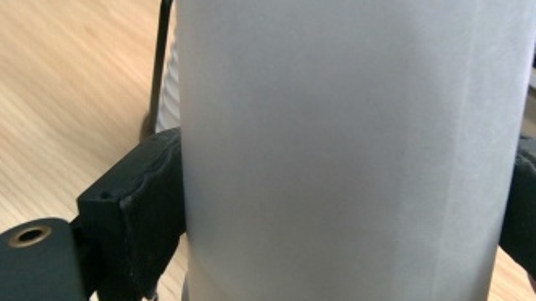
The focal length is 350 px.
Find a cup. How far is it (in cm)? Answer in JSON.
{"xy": [352, 127], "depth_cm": 5.3}
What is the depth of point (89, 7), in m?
0.431
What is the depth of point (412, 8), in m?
0.048
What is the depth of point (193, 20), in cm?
6.0
